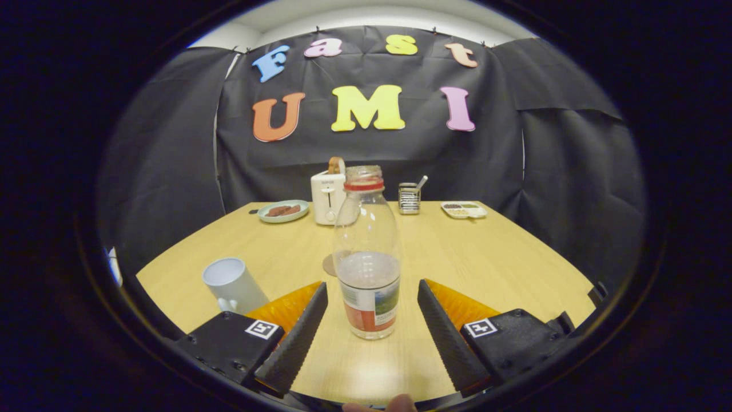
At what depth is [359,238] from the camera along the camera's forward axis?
153mm

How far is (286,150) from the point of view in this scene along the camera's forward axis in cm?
80.9

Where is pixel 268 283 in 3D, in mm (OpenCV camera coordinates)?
(-205, 159, 306)

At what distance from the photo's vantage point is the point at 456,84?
2.164ft

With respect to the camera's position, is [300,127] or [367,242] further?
[300,127]

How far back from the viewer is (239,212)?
73.1 cm

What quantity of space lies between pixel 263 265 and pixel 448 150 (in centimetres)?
86.5

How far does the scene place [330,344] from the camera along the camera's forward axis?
192 millimetres

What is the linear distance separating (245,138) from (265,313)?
1.107 meters

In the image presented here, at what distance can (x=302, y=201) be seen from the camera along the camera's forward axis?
0.719 m

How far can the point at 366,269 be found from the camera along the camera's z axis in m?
0.153

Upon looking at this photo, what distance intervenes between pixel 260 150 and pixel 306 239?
0.704 m

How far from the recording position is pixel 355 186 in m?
0.153

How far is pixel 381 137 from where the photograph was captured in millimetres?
774

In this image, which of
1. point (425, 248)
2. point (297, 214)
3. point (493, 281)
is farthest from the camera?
point (297, 214)

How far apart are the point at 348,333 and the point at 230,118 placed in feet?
4.333

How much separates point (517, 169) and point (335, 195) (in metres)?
0.945

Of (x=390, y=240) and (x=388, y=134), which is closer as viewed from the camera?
(x=390, y=240)

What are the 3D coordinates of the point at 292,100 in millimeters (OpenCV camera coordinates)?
(-414, -669, 741)

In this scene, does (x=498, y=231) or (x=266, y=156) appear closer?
(x=498, y=231)

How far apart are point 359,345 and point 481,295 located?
0.218 metres

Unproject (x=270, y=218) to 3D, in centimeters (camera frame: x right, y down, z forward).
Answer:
(-34.3, 2.0, 57.1)

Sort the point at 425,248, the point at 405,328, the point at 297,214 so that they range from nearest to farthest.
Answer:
the point at 405,328, the point at 425,248, the point at 297,214
